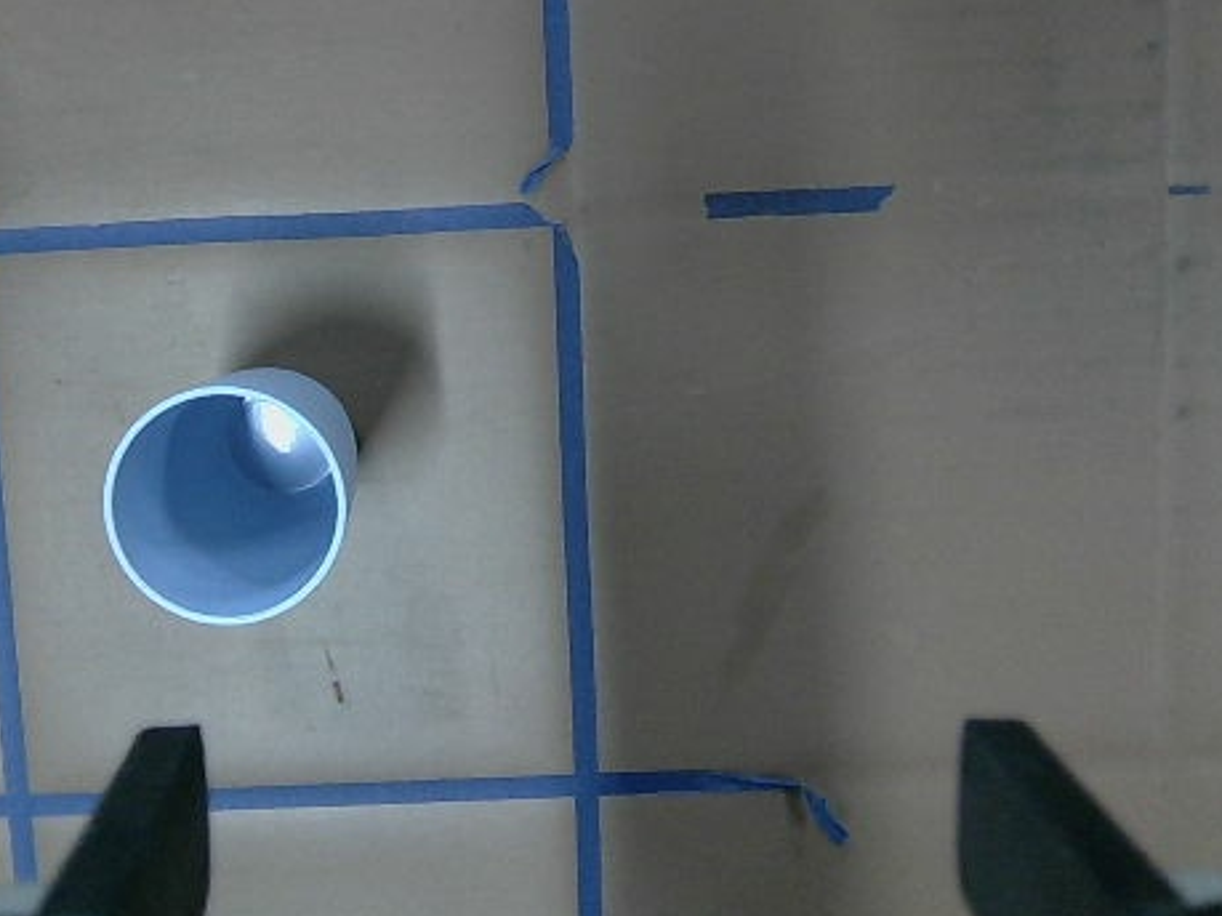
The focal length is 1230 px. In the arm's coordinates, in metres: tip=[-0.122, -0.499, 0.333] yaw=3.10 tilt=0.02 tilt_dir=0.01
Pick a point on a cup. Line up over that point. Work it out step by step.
Cup: at (230, 480)
Where the gripper would land: (544, 345)
Offset right in the image ≈ -0.126 m
Offset up in the image ≈ -0.053 m
Image right, in the arm's axes = (cos(yaw), sin(yaw)) = (cos(3.10), sin(3.10)) = (-0.999, 0.042)
Image up, in the arm's axes = (-sin(yaw), cos(yaw)) = (-0.042, -0.999)
Move = offset right * image right + offset up * image up = -0.126 * (-0.999, 0.042) + (-0.053) * (-0.042, -0.999) = (0.128, 0.048) m
New position = tip + move = (-0.122, -0.499) + (0.128, 0.048) = (0.006, -0.451) m
Length of the move = sqrt(0.128^2 + 0.048^2) = 0.137 m
Already lined up (within 0.02 m)? 0.137 >= 0.02, so no
